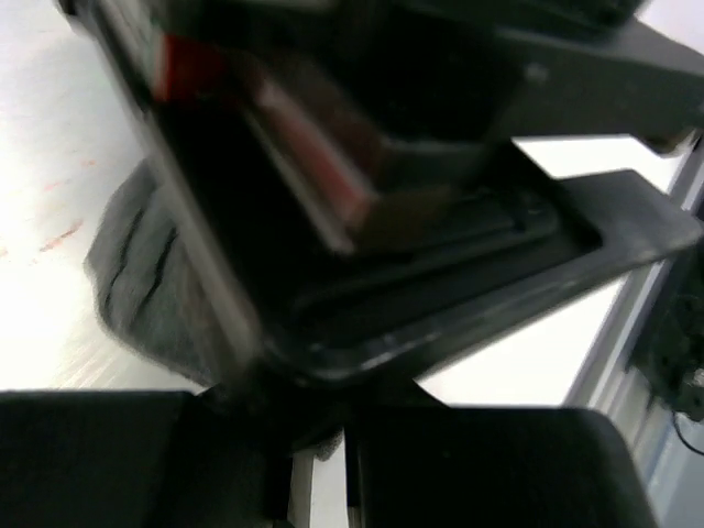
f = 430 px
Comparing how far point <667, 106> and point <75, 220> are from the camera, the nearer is point <667, 106>.
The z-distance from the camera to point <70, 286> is 13 cm.
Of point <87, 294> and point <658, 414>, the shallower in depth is point <87, 294>.
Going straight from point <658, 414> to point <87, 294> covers 30 cm.
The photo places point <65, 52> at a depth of 13 cm.
